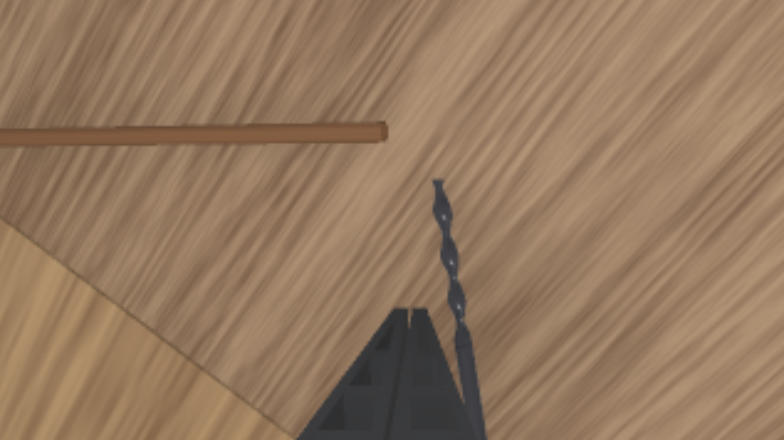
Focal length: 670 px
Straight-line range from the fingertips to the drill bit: 0.4in.
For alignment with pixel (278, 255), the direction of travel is left.
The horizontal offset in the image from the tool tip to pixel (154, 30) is 2.0in left.
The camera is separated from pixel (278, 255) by 5.4in.
